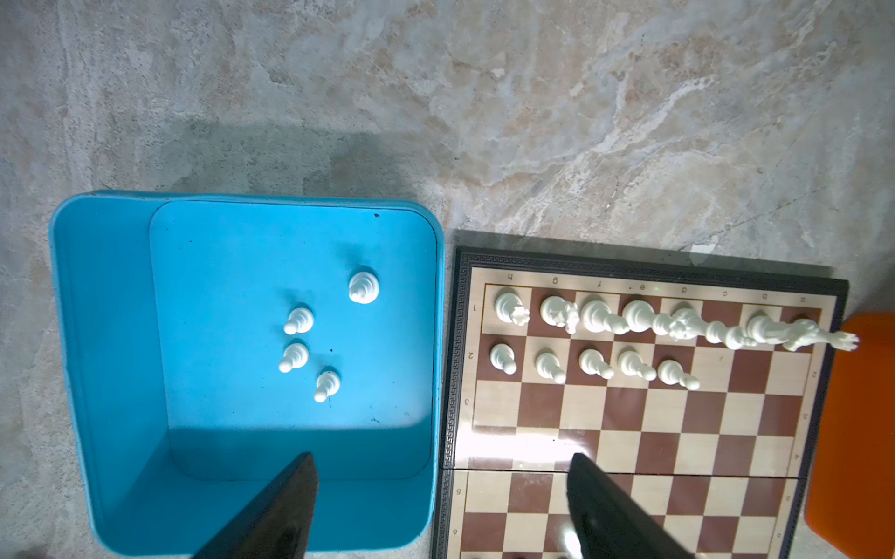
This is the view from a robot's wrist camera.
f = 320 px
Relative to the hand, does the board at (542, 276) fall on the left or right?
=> Right.
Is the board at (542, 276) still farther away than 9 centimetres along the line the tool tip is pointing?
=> Yes.
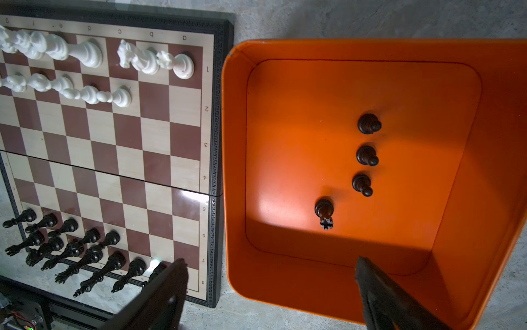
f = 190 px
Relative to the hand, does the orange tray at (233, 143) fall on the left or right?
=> Left.
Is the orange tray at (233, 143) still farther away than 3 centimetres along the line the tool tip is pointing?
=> Yes.
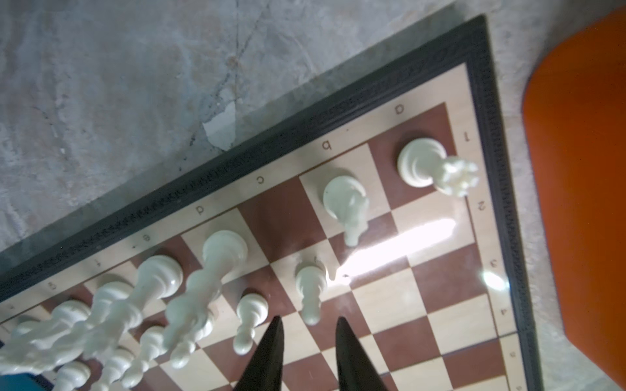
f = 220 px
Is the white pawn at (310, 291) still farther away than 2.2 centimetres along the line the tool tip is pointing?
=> No.
